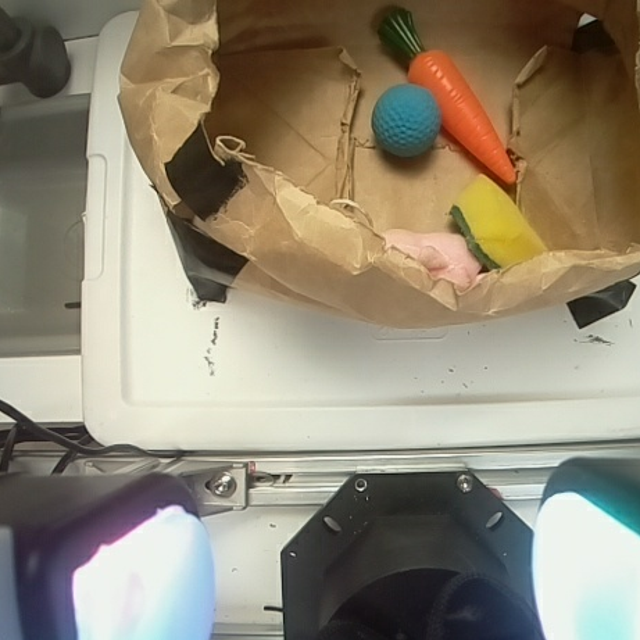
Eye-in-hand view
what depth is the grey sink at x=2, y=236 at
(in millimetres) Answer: It's roughly 300 millimetres from the lens.
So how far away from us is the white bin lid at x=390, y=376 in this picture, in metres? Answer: The depth is 0.279 metres.
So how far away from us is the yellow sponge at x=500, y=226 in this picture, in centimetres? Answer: The depth is 24.7 centimetres.
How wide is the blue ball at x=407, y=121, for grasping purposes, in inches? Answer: That'd be about 1.6 inches.
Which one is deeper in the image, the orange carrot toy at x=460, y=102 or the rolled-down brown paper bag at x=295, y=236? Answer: The orange carrot toy is the farther one.
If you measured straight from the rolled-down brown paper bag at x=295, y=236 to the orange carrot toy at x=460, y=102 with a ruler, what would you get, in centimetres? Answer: 17.3 centimetres or so.
